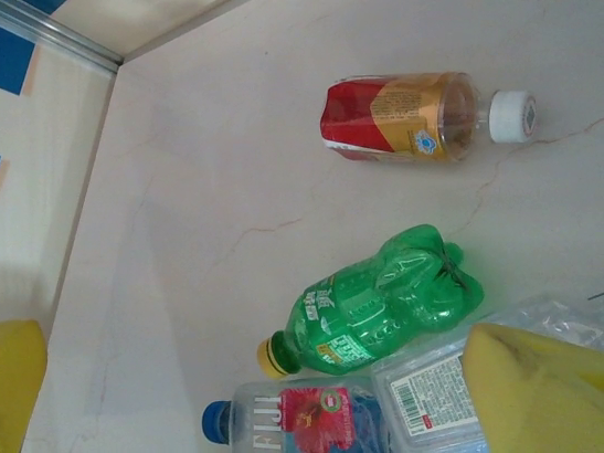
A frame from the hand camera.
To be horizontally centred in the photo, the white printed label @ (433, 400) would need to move left.
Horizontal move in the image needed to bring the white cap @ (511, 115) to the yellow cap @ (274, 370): left.
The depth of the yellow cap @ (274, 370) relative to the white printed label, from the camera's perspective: farther.
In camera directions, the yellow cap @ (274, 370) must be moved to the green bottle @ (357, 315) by 4.6 cm to the right, 5.7 cm up and 5.7 cm back.
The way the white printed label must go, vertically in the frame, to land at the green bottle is up.
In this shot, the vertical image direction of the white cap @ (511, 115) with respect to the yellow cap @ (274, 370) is up.
